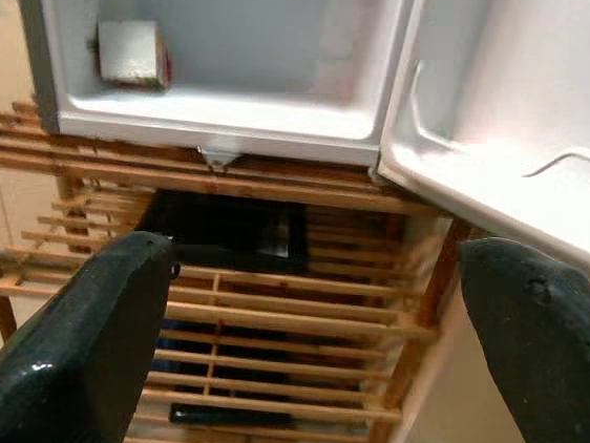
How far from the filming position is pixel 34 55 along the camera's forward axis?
428 mm

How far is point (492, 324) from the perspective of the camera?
0.09m

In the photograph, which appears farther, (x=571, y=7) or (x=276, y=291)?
(x=276, y=291)

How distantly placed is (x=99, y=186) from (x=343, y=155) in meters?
0.46

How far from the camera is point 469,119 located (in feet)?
1.08

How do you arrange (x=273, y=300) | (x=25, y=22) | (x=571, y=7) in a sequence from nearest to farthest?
(x=571, y=7) < (x=25, y=22) < (x=273, y=300)

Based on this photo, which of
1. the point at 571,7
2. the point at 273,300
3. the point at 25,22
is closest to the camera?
the point at 571,7

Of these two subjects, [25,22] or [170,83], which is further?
[170,83]

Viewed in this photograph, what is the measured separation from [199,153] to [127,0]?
0.25 m

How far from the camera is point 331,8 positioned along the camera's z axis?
0.58m

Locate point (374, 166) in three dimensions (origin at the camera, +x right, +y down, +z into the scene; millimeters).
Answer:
(88, -61, 472)

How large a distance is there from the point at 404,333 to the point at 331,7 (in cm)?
44.6

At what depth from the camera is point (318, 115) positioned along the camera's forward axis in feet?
1.70

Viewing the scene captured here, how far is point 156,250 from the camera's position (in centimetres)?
8.5

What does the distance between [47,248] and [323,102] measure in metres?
0.44

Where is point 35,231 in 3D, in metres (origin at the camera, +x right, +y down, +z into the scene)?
(-0.362, 0.014, 0.582)

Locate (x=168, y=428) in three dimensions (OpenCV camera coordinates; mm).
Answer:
(-252, 413, 852)

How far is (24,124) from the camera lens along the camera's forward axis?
1.663ft

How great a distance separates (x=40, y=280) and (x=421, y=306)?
493 mm

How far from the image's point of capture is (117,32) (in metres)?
0.49

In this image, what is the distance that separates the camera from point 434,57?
310 mm

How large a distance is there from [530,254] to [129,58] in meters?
0.52
